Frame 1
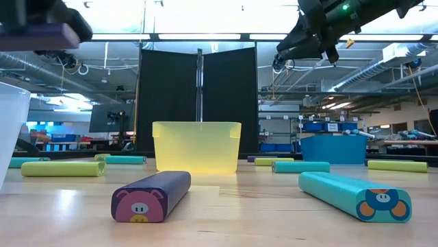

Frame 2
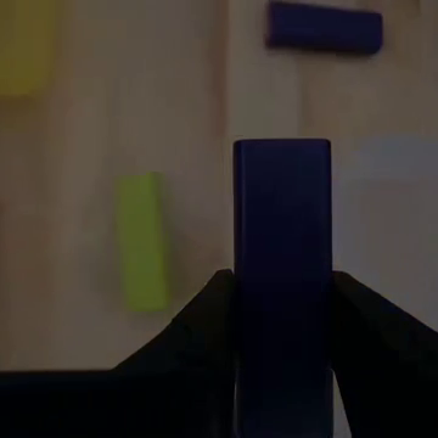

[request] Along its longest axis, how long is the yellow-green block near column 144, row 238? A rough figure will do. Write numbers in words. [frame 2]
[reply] Eight centimetres.
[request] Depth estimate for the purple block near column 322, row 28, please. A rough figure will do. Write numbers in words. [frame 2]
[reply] Twenty-five centimetres.
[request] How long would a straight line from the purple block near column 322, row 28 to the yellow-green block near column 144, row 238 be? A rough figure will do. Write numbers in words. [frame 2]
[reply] Seventeen centimetres.
